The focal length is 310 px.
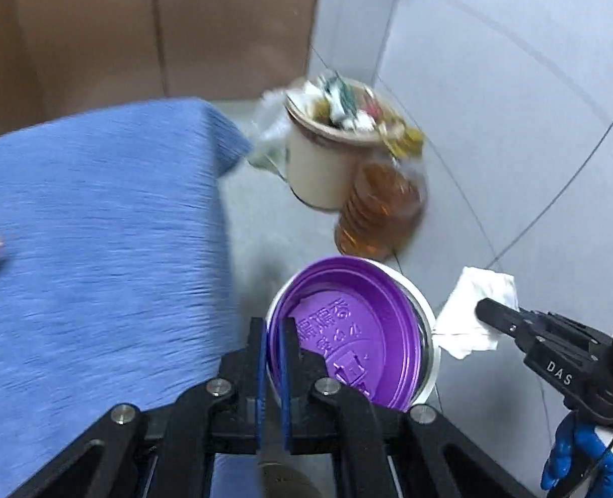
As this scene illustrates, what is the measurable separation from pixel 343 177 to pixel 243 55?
504mm

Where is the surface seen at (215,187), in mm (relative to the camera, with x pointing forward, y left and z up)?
(239, 73, 50)

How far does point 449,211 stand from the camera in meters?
0.573

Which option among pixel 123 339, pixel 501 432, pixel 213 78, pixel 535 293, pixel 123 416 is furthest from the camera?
pixel 213 78

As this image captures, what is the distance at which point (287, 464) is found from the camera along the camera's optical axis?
1.598 ft

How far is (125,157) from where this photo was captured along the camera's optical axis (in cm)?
22.3

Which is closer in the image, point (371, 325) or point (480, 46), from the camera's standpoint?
point (371, 325)

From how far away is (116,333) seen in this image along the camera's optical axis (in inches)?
5.84

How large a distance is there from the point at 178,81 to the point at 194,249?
34.15 inches

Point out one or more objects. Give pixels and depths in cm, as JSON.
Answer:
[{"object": "purple lid", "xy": [353, 349], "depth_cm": 14.1}]

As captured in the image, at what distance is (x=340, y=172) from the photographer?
26.99 inches

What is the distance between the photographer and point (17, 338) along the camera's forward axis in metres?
0.128

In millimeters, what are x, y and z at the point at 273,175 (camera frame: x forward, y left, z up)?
(884, 96, 215)

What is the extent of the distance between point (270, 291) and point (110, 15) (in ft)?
2.887

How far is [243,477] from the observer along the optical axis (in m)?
0.141

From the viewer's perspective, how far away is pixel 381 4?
568mm

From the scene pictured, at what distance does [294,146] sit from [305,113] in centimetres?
9.1
